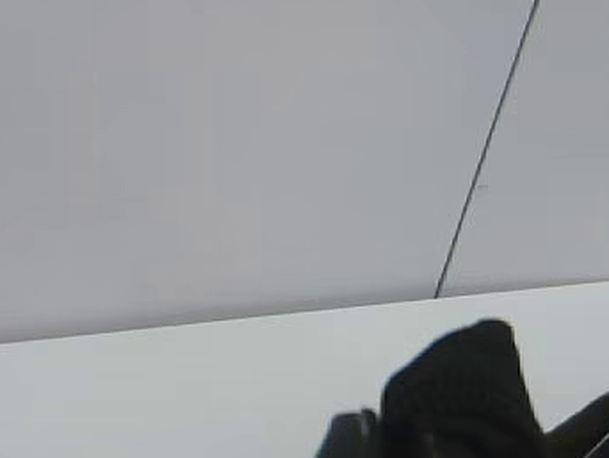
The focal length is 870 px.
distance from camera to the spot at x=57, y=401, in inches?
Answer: Close to 18.9in.
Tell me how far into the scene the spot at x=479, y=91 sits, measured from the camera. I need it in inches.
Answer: It's about 22.4in away.
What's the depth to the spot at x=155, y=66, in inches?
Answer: 18.9in from the camera.
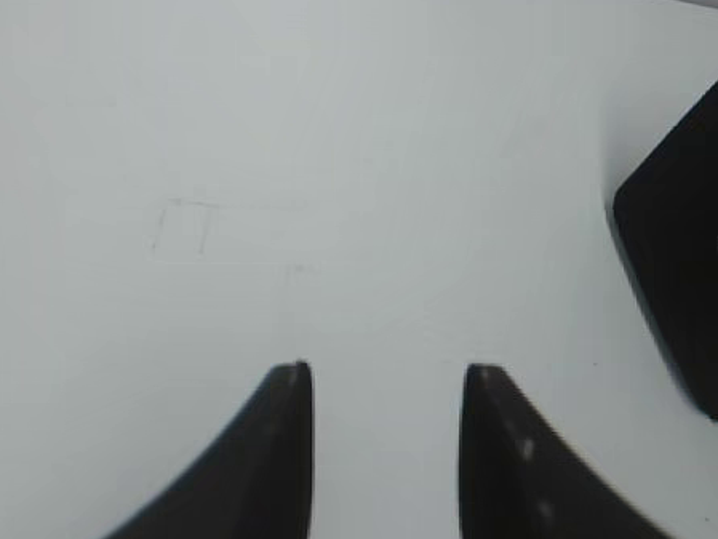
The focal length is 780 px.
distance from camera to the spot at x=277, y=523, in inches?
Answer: Close to 3.5in.
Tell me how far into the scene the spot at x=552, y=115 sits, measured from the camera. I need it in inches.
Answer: It's about 21.0in away.
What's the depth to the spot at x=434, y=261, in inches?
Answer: 17.0in from the camera.
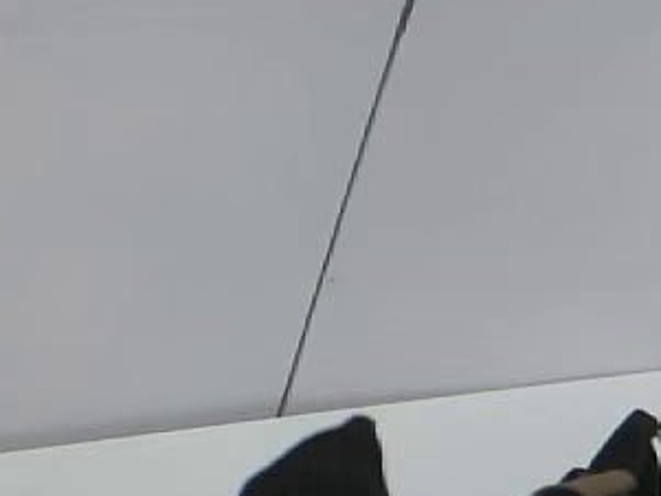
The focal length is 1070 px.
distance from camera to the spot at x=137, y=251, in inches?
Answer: Close to 21.5in.
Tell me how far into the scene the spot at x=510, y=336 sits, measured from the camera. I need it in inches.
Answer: It's about 29.2in away.
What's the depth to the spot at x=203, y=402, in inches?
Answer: 24.4in from the camera.
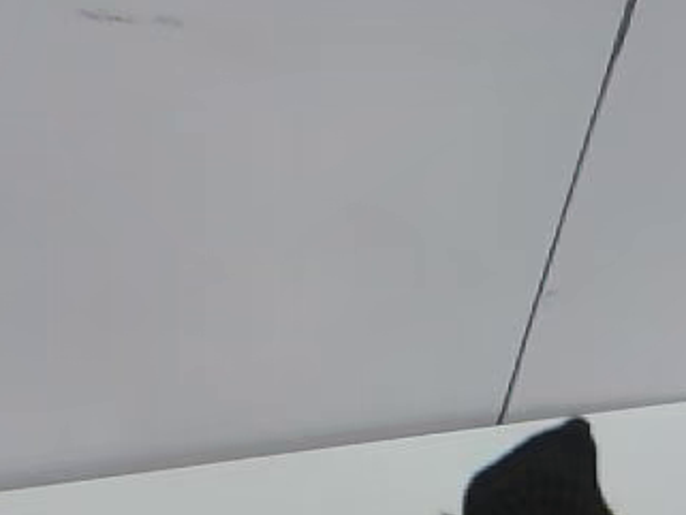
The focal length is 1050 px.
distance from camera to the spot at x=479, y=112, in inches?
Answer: Close to 21.3in.
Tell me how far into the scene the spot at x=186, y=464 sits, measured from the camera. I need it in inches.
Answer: It's about 22.5in away.
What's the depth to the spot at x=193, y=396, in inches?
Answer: 21.8in from the camera.
